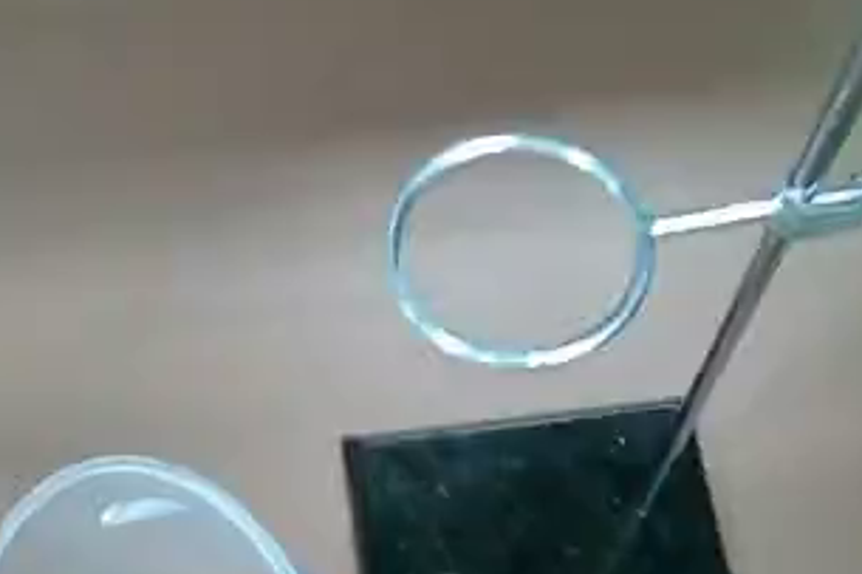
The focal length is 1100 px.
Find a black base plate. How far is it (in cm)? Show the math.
Location: (507, 513)
Edge pixels: (357, 545), (711, 508)
Apparent size = sqrt((711 - 357)^2 + (545 - 508)^2) = 356 px
Real size ≈ 20.3 cm
Distance = focal length * real size / apparent size = 1100 * 20.3 / 356 = 62.7 cm
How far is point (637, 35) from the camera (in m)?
0.77
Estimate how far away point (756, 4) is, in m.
0.78
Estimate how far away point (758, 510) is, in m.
0.63
